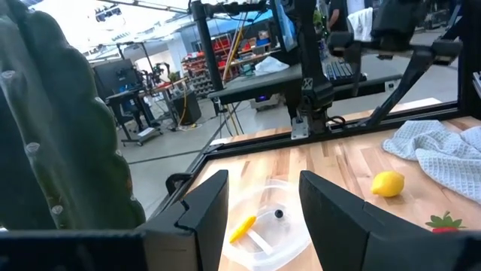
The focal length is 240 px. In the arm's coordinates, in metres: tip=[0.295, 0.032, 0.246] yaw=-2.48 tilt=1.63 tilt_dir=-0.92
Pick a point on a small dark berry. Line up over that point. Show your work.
Small dark berry: at (278, 214)
Going straight down, the gripper lands: below the image
Offset right in the image ≈ -0.004 m
Offset up in the image ≈ 0.290 m
Image right, in the arm's axes = (cos(yaw), sin(yaw)) = (cos(-2.48), sin(-2.48)) = (-0.789, -0.614)
Image up, in the arm's axes = (-sin(yaw), cos(yaw)) = (0.614, -0.789)
Move = offset right · image right + offset up · image up = -0.004 · (-0.789, -0.614) + 0.290 · (0.614, -0.789) = (0.181, -0.226) m
New position = tip + move = (0.295, 0.032) + (0.181, -0.226) = (0.476, -0.194) m
Length of the move = √(0.181² + (-0.226)²) = 0.290 m
Lined up before the move (within 0.02 m)? 0.290 ≥ 0.02, so no
